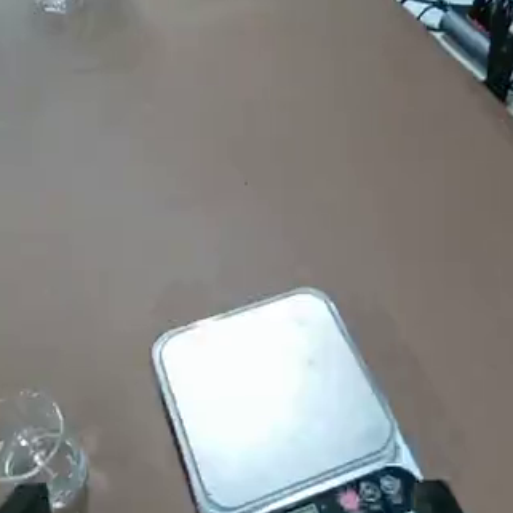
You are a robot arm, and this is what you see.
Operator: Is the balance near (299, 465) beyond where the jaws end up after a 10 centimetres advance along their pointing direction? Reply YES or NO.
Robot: YES
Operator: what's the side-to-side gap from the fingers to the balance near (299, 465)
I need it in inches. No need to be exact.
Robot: For the balance near (299, 465): 1 inch right.
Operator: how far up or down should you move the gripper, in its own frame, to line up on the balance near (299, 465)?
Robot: It's 10.5 centimetres down.
